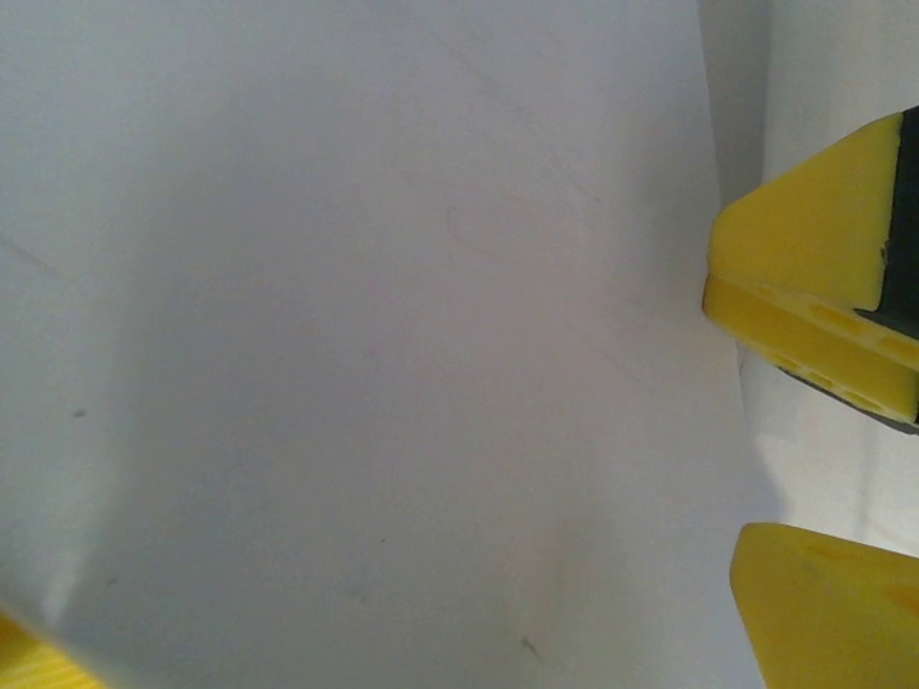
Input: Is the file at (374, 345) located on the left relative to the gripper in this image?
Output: yes
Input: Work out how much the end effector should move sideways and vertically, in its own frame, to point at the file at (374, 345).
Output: left 1.8 centimeters and up 2.6 centimeters
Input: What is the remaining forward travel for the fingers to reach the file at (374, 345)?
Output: 2.5 centimeters
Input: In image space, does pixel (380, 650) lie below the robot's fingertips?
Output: yes
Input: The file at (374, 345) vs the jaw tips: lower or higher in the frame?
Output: higher
